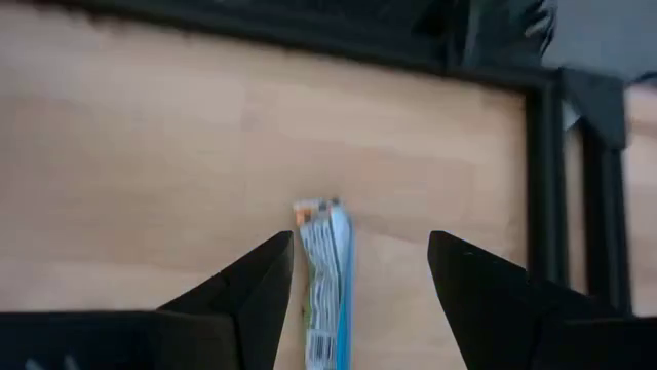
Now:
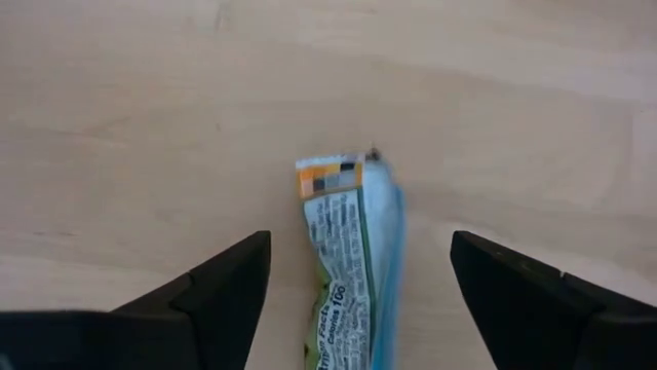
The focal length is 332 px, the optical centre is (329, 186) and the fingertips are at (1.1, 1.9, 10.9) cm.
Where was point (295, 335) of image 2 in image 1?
[296, 301]
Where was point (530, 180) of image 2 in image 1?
[421, 207]
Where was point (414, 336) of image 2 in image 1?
[362, 299]
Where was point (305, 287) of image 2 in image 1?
[301, 274]
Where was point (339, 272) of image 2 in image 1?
[321, 265]
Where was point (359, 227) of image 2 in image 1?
[331, 239]
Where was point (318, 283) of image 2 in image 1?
[309, 271]
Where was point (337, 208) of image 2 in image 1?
[318, 229]
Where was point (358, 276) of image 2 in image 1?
[332, 265]
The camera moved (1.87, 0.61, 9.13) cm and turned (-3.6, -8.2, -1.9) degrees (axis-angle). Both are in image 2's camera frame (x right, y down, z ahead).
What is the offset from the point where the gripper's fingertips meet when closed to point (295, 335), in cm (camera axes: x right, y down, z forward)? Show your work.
Same point in image 1: (296, 301)
Lens distortion: small
Without the rotation = (296, 301) rotated by (3.6, 8.2, 1.9) degrees = (340, 277)
Shift in y = 277 - 335 = -58 px
Pixels from centre = 277 - 186 = 91 px
Depth = (focal length · move down - pixels from centre · move ahead) / shift = (332 · 0.61 - 91 · 9.13) / (-58) = (202.52 - 830.83) / (-58) = -628.31 / (-58) = 10.8 cm
Right of the camera = (x - centre x) · depth / focal length = (295 - 329) · 10.8 / 332 = -1.1 cm
Down from the camera = (y - centre y) · depth / focal length = (335 - 186) · 10.8 / 332 = 4.8 cm
Offset = (right, down, depth) - fingertips = (-1.1, 4.8, 10.8) - (1.1, 1.9, 10.9) = (-2.2, 2.9, -0.1) cm
Between the fingers? no
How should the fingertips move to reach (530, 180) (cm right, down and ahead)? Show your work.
Same point in image 1: (421, 207)
Lens distortion: small
Without the rotation = (421, 207) rotated by (3.6, 8.2, 1.9) degrees = (474, 191)
Shift in x = 474 - 530 = -56 px
Pixels from centre = 474 - 329 = 145 px
Depth = (focal length · move right - pixels from centre · move ahead) / shift = (332 · 1.87 - 145 · 9.13) / (-56) = (620.84 - 1323.85) / (-56) = -703.01 / (-56) = 12.6 cm
Right of the camera = (x - centre x) · depth / focal length = (530 - 329) · 12.6 / 332 = 7.6 cm
Down from the camera = (y - centre y) · depth / focal length = (180 - 186) · 12.6 / 332 = -0.2 cm
Offset = (right, down, depth) - fingertips = (7.6, -0.2, 12.6) - (1.1, 1.9, 10.9) = (6.5, -2.1, 1.7) cm
Between the fingers? no
